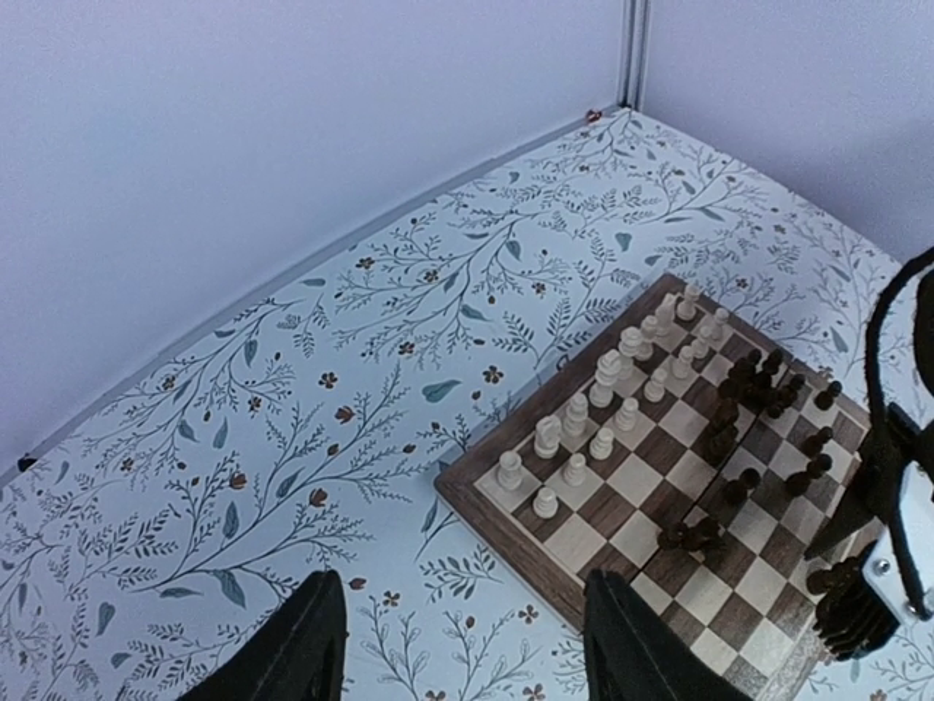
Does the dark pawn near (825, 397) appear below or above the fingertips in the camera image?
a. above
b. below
a.
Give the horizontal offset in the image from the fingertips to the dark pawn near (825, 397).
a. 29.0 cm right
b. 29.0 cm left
a.
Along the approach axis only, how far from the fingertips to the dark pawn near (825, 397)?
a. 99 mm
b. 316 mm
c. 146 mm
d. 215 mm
d.
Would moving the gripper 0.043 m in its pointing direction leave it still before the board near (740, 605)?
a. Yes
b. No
a.
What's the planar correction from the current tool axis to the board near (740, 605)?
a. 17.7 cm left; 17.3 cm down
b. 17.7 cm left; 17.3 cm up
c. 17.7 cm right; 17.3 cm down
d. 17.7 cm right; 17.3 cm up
c.
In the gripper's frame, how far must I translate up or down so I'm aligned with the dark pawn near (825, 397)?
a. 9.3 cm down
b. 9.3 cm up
a.
